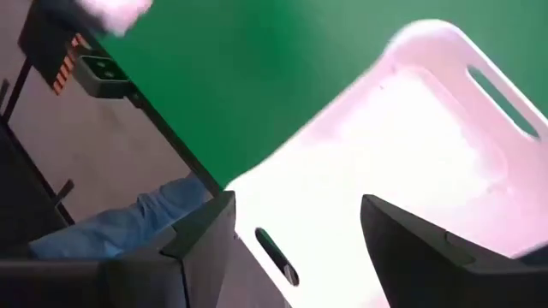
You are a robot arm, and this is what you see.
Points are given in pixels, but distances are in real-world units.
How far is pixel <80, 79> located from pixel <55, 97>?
71.6 inches.
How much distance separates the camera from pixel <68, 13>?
5.5 inches.
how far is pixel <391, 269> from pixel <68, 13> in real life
7.2 inches.
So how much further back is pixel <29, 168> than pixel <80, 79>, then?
62.0 inches.
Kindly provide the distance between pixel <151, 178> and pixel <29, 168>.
43.7 inches.
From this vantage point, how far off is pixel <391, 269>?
3.3 inches.
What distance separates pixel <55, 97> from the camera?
67.4 inches.
